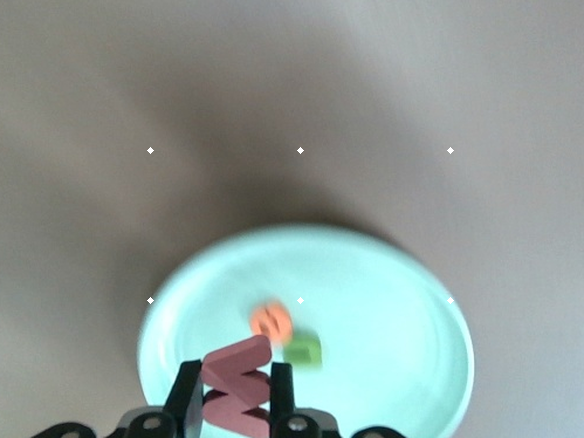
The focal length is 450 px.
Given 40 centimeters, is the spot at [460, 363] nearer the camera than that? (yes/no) yes
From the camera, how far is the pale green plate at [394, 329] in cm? 28.0 centimeters
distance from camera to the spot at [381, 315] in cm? 27.6 centimeters
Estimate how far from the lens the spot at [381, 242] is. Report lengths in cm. 26.1 centimeters
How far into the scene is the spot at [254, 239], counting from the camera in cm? 23.5 centimeters
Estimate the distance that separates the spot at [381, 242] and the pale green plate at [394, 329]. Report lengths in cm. 5.9 centimeters
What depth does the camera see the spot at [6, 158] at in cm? 24.5 centimeters
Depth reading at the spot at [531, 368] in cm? 29.4 centimeters
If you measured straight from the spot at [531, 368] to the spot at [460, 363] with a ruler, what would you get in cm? 6.0 centimeters
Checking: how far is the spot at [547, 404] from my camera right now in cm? 30.5 centimeters
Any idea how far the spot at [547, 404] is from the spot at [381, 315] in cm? 13.5 centimeters
